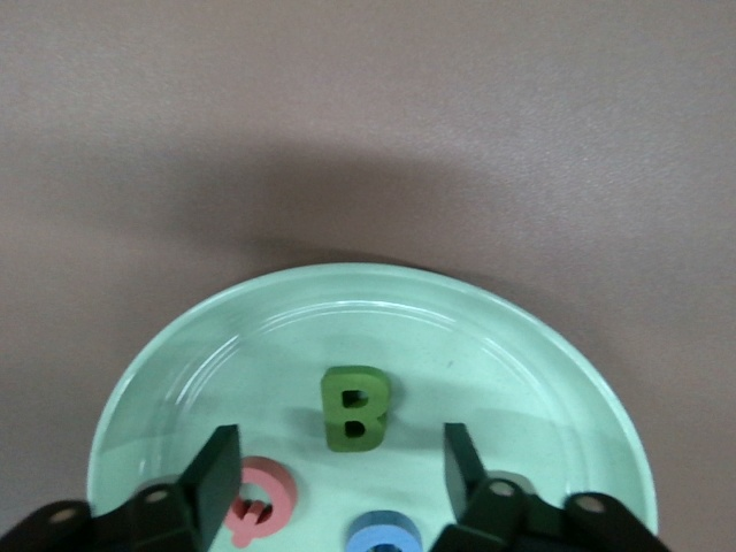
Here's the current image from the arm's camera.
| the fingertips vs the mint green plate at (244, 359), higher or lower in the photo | Lower. |
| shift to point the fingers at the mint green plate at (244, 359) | Left 3.6 cm and up 2.9 cm. |
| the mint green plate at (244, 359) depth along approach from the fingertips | 0.6 cm. |
